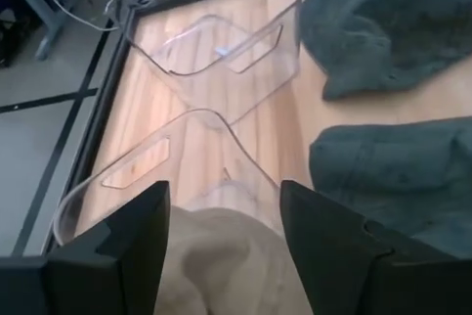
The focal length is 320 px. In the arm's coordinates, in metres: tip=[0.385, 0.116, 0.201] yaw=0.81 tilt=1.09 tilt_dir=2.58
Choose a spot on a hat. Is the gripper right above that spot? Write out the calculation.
Hat: at (392, 29)
Where the gripper would land: below the image
Gap right in the image ~ 0.162 m
Gap up in the image ~ 0.270 m
Image right, in the arm's axes = (cos(yaw), sin(yaw)) = (cos(0.81), sin(0.81)) = (0.689, 0.724)
Image up, in the arm's axes = (-sin(yaw), cos(yaw)) = (-0.724, 0.689)
Move = gap right * image right + gap up * image up = 0.162 * (0.689, 0.724) + 0.270 * (-0.724, 0.689) = (-0.084, 0.303) m
New position = tip + move = (0.385, 0.116) + (-0.084, 0.303) = (0.301, 0.419) m
Length of the move = sqrt((-0.084)**2 + 0.303**2) = 0.314 m
Lined up (within 0.02 m)? 0.314 >= 0.02, so no
